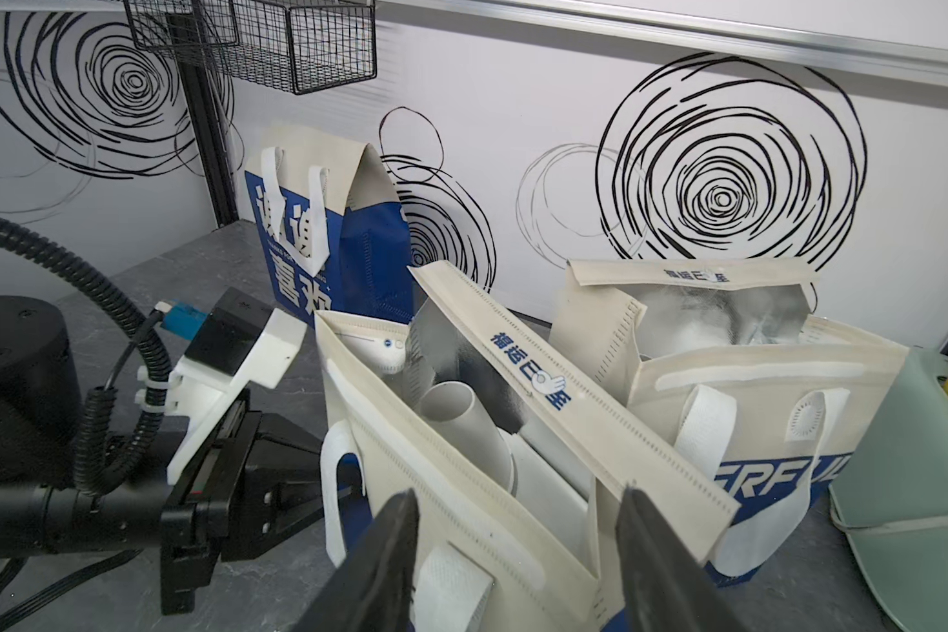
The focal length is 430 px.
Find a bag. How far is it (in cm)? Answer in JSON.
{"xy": [335, 234], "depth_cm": 50.2}
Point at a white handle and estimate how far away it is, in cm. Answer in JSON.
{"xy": [757, 535], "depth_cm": 30.7}
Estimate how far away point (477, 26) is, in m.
0.594
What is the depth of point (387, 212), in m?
0.548
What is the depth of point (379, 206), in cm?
53.6
